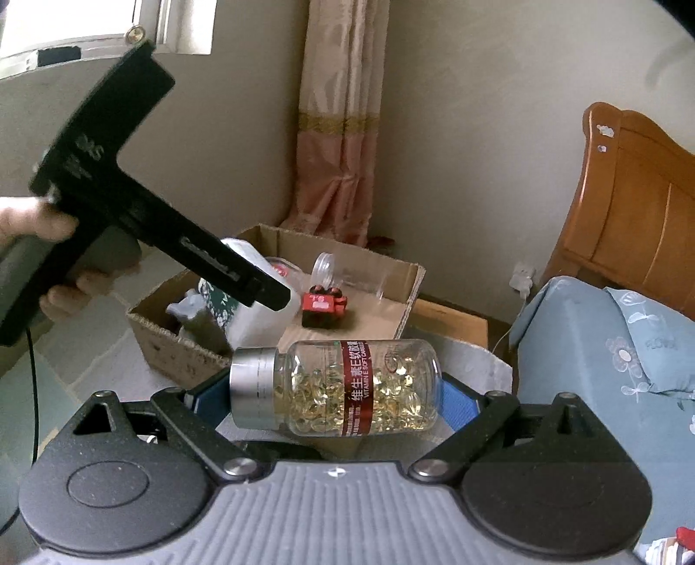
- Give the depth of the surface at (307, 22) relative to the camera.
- 27.5 inches
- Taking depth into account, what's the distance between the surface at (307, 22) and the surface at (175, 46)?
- 17.2 inches
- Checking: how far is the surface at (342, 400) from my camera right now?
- 4.7 inches
